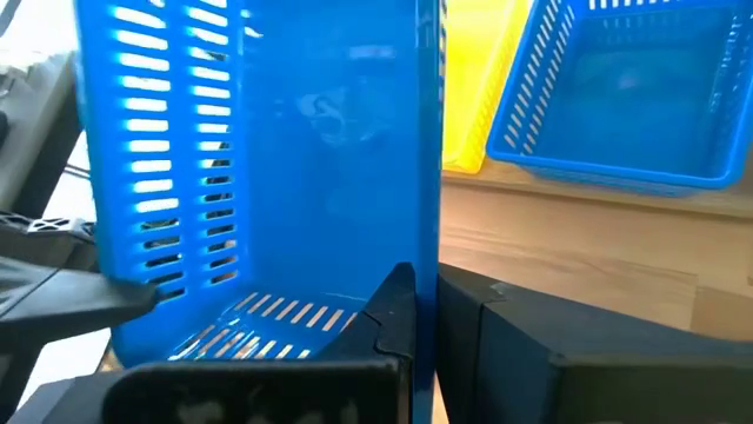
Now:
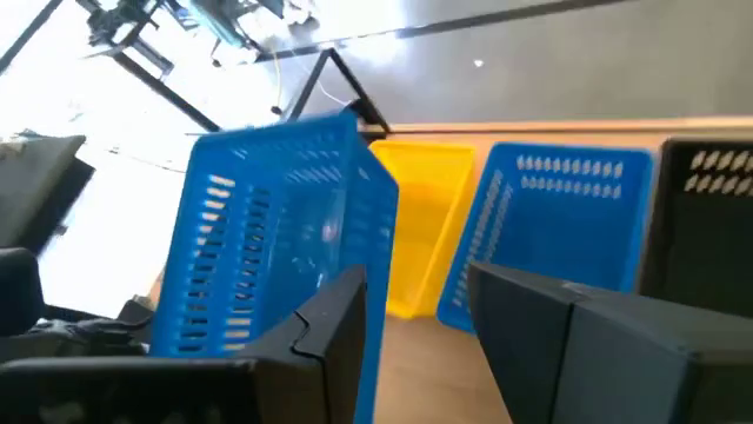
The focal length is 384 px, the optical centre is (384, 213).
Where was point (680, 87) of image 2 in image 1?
out of view
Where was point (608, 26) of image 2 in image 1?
out of view
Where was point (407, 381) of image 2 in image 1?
[453, 250]
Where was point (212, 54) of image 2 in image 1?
out of view
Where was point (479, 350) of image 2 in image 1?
[537, 209]
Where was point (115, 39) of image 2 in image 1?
out of view
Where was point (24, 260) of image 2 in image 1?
moved
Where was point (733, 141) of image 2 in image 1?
out of view
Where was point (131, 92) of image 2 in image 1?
hidden
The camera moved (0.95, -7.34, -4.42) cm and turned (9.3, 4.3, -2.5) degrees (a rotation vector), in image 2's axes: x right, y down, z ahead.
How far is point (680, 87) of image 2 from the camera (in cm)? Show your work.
Same point in image 1: out of view, so can't triangulate
Estimated depth ≈ 125.0 cm
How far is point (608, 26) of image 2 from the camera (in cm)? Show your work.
Same point in image 1: out of view, so can't triangulate
Estimated depth ≈ 150.3 cm
